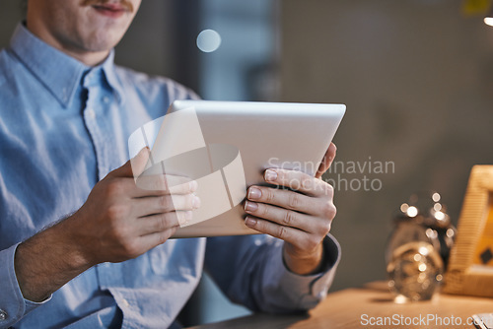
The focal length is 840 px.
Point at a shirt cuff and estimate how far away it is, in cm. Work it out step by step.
Position in the image: (308, 283)
Endpoints: (281, 294), (340, 253)
Apparent size = √((340 - 281)² + (294 - 253)²) = 72 px
Physical size ≈ 9.7 cm
Distance from the camera = focal length · physical size / apparent size = 840 · 9.7 / 72 = 113.2 cm
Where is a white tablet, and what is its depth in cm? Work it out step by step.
Position in the image: (237, 152)
Endpoints: (146, 173), (343, 114)
Apparent size = √((343 - 146)² + (173 - 114)²) = 206 px
Physical size ≈ 22.6 cm
Distance from the camera = focal length · physical size / apparent size = 840 · 22.6 / 206 = 92.2 cm
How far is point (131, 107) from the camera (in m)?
1.244
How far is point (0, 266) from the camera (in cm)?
95.6
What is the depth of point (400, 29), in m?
1.490
